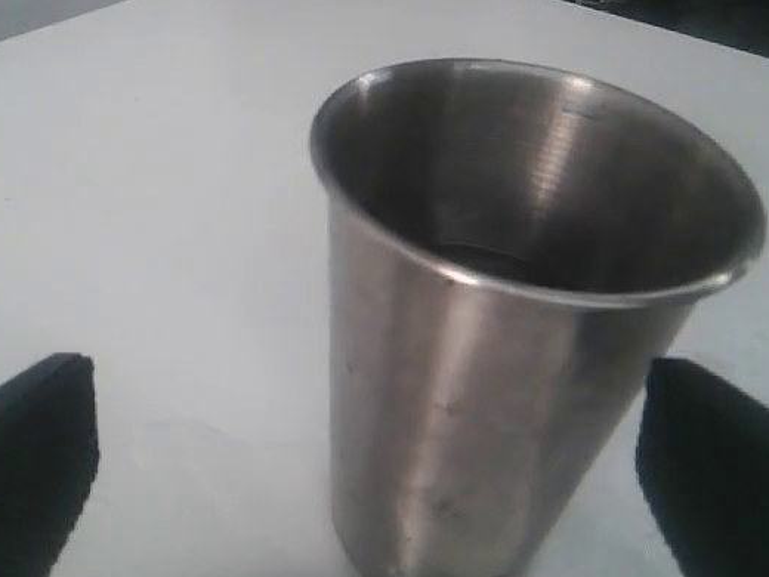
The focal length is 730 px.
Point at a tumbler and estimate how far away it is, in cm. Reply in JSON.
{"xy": [522, 324], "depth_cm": 11.5}
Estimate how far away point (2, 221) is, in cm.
29.9
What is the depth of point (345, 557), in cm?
19.9
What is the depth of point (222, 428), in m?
0.23
